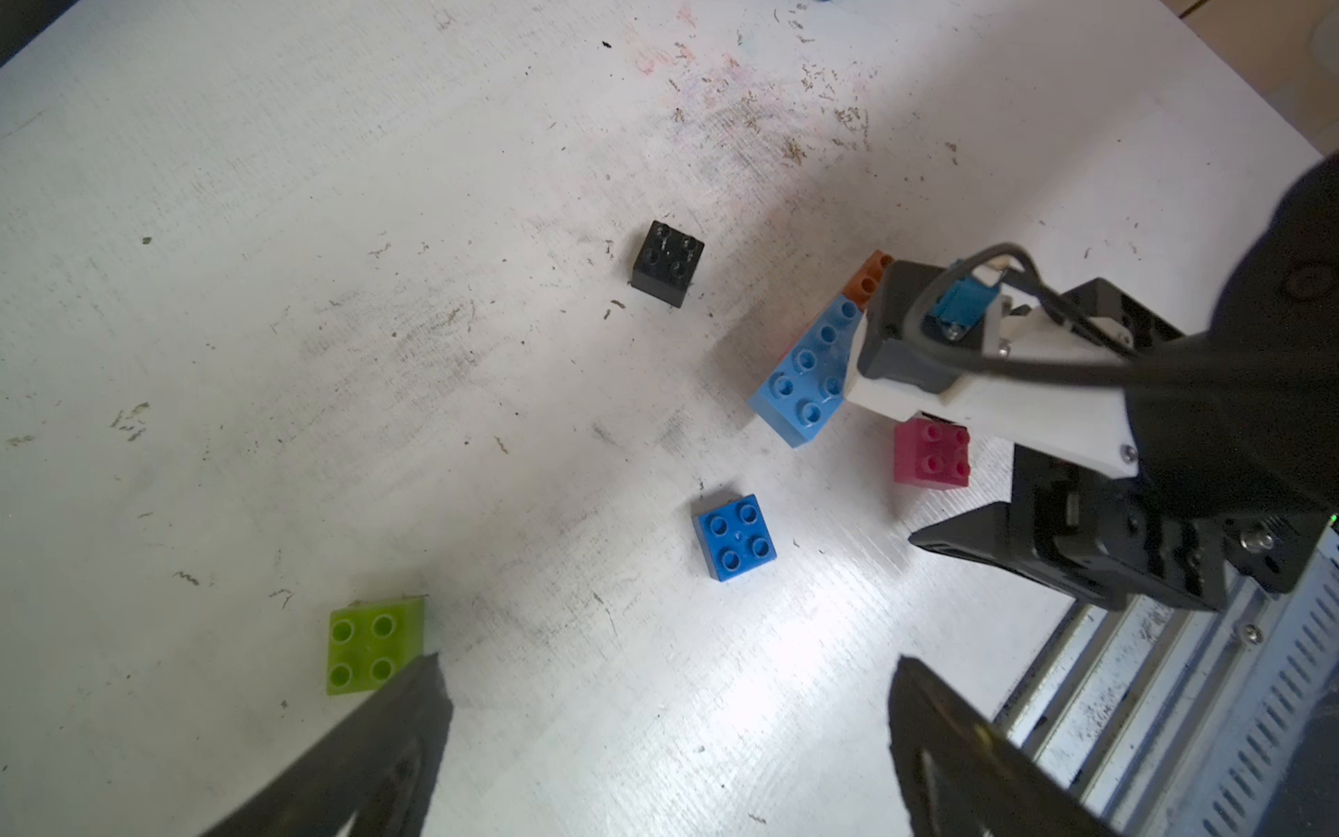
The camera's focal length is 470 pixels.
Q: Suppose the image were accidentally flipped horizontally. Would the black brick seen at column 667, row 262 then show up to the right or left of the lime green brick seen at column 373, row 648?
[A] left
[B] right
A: A
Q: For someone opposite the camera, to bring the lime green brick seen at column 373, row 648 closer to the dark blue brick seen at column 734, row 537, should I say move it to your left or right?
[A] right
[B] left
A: B
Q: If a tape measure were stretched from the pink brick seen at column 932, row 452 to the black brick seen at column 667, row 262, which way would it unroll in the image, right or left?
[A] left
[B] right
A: A
